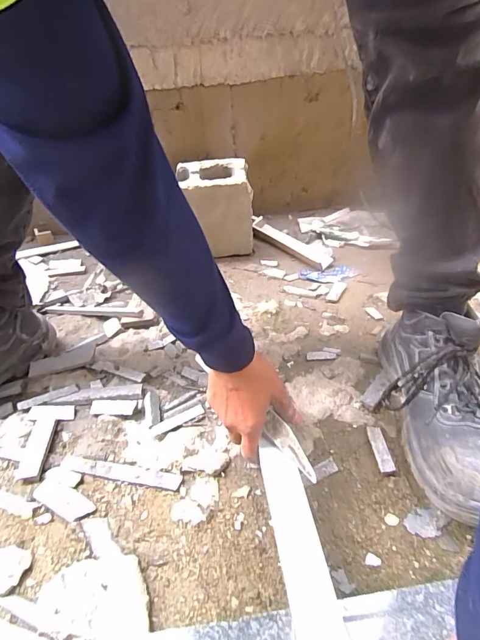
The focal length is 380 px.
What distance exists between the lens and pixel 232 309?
37.9cm

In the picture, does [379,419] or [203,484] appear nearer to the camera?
[203,484]

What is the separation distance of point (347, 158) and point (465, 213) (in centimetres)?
70.9

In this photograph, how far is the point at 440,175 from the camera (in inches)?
14.47

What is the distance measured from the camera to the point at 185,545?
409mm

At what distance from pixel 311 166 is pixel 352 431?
0.777 m

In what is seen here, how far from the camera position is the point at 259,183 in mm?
1051

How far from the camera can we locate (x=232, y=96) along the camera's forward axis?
928 millimetres

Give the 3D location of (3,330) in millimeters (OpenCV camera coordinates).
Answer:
(-343, 15, 553)

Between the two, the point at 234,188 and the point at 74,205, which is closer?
the point at 74,205

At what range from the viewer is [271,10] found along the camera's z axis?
838mm

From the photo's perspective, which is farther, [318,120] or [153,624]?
[318,120]

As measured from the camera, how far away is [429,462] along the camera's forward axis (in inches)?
16.54

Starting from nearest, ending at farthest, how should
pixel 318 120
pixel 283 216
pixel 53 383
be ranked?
pixel 53 383, pixel 318 120, pixel 283 216

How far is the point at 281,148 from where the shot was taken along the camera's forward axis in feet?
3.292

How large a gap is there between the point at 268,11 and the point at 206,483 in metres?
0.956

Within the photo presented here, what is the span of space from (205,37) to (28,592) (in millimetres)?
1027

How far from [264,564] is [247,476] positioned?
0.098 metres

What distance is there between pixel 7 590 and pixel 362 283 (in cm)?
74.6

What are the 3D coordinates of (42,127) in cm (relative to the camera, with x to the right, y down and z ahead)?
(-10.6, -10.3, 20.5)

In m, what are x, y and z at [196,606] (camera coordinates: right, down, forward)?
(-0.042, 0.274, 0.366)

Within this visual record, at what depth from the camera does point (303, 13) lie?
33.05 inches

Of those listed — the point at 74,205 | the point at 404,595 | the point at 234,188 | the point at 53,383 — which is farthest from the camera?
the point at 234,188
